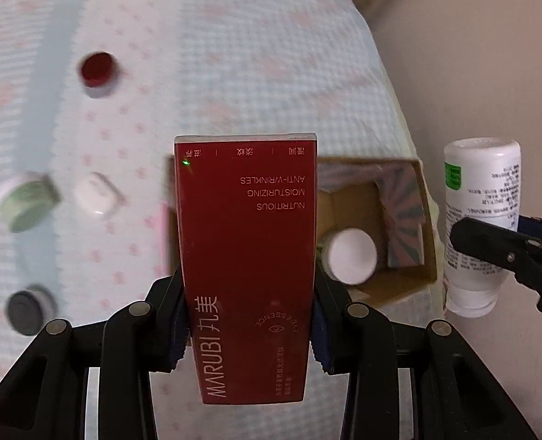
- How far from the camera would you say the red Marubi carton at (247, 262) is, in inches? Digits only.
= 3.5
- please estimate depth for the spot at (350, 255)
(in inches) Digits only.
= 13.6
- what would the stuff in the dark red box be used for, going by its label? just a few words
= moisturizing skin and reducing wrinkles
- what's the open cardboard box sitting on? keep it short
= a bed or surface covered with patterned fabric
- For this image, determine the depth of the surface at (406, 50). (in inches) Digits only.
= 24.4
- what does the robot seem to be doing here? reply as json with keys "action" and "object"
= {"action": "holding or moving", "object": "dark red box"}
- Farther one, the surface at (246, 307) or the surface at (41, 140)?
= surface at (41, 140)
